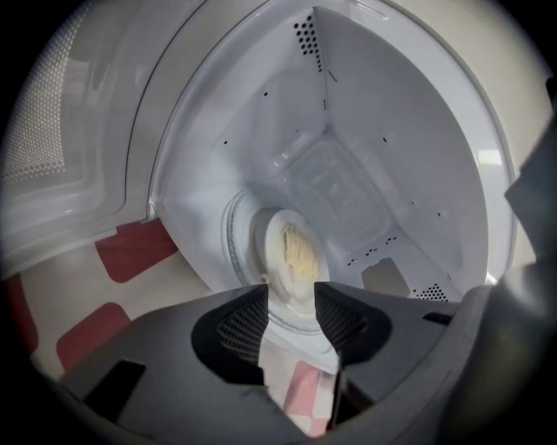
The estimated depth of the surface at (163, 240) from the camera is 11.0 cm.
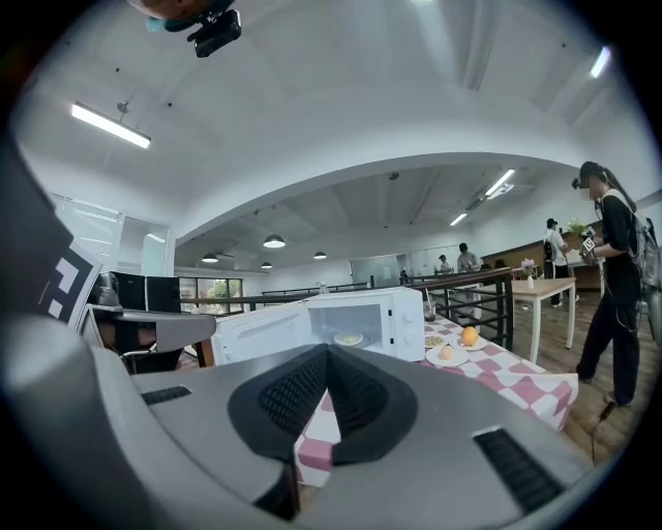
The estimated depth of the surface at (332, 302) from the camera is 57.4 cm.
